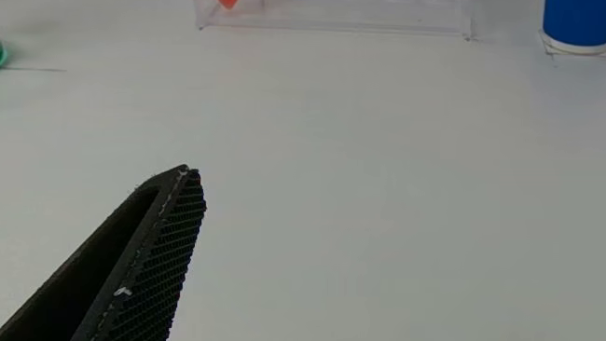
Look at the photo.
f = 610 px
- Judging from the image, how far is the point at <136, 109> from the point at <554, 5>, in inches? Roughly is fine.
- It's about 13 inches.
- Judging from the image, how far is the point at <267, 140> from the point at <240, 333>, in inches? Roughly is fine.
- It's about 6 inches.
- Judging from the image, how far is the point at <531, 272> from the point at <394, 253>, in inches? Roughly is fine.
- It's about 3 inches.
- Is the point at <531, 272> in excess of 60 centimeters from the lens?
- No
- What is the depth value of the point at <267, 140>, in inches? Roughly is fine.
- Maybe 16 inches.
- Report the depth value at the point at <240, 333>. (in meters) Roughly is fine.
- 0.27 meters.
